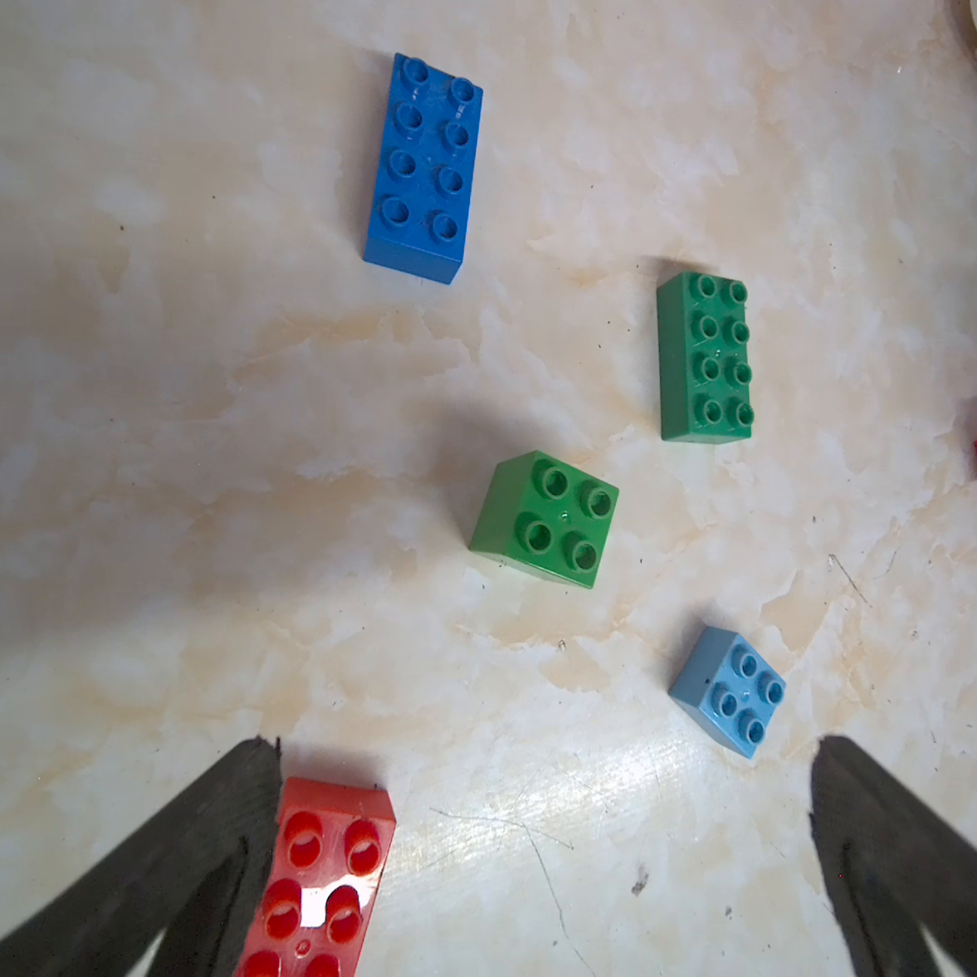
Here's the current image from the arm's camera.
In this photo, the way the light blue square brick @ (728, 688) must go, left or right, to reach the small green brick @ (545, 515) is left.
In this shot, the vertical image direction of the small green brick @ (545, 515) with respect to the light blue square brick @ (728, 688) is up.
